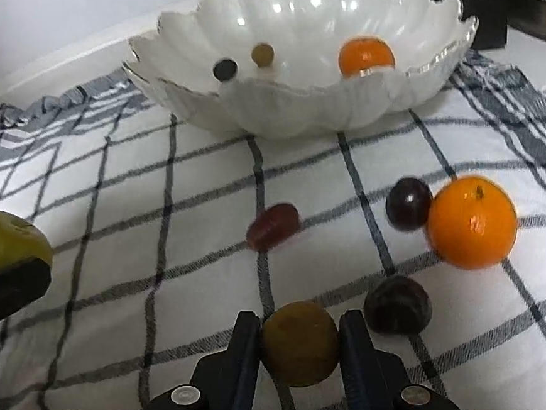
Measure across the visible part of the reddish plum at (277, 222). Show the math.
True size ≈ 3.2 cm
Edge pixels: (246, 243), (297, 210)
Size in the image = √((297 - 246)² + (243 - 210)²) = 61 px
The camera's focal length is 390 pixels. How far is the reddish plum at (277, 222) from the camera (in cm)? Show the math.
Depth = focal length · true size / size in the image = 390 · 3.2 / 61 = 20.5 cm
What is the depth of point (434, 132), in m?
0.26
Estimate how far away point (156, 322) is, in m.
0.18
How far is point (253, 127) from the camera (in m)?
0.23
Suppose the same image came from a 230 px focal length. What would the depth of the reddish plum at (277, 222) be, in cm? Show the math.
Depth = focal length · true size / size in the image = 230 · 3.2 / 61 = 12.1 cm
